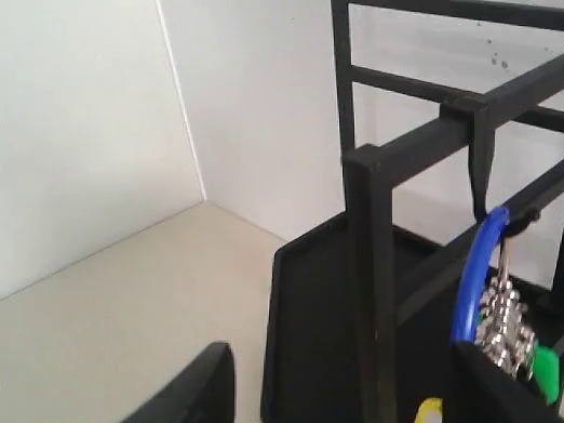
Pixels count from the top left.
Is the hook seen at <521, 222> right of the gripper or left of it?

For the hook seen at <521, 222>, it's right.

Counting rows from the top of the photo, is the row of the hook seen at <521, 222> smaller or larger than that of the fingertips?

The row number is smaller for the hook seen at <521, 222>.

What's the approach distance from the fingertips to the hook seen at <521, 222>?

The hook seen at <521, 222> is 10.5 centimetres ahead.

